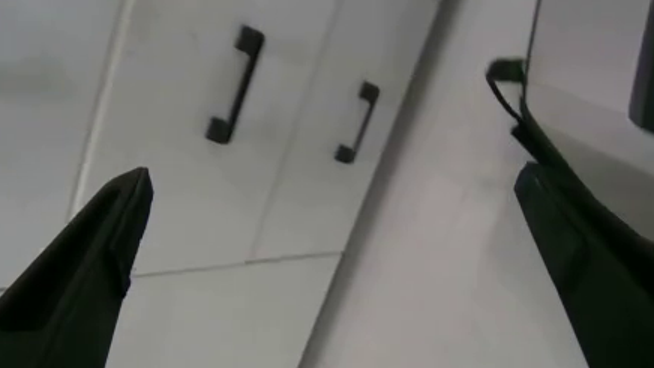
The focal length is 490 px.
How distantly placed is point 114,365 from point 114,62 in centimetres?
27.5

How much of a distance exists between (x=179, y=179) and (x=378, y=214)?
1.109ft

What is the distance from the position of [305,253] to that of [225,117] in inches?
8.89

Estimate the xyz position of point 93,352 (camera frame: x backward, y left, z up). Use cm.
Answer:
(-9.1, 4.5, -3.2)

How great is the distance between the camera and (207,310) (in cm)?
50.8

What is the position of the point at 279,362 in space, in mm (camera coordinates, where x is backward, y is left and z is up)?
(-644, 63, -239)

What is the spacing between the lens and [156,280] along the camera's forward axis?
17.52 inches

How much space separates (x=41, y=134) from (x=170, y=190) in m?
0.116

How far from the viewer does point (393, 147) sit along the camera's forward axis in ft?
2.214

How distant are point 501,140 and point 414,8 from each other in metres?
0.250

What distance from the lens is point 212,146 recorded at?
439 millimetres

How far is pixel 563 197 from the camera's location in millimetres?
117

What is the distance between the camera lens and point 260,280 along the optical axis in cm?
55.4

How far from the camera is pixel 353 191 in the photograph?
628mm

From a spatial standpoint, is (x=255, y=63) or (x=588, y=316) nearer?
(x=588, y=316)

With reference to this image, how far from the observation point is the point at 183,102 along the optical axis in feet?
1.323

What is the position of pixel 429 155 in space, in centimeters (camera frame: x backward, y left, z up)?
(-78.6, -16.0, 4.3)

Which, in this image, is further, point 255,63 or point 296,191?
point 296,191

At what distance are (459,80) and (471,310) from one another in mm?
347

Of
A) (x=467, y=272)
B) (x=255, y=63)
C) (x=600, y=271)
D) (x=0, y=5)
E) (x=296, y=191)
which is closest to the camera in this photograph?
(x=600, y=271)

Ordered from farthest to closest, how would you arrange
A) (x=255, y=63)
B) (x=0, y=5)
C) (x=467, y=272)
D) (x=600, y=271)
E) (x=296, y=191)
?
1. (x=467, y=272)
2. (x=296, y=191)
3. (x=255, y=63)
4. (x=0, y=5)
5. (x=600, y=271)

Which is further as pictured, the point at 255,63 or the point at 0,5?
the point at 255,63

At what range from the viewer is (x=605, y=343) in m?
0.096
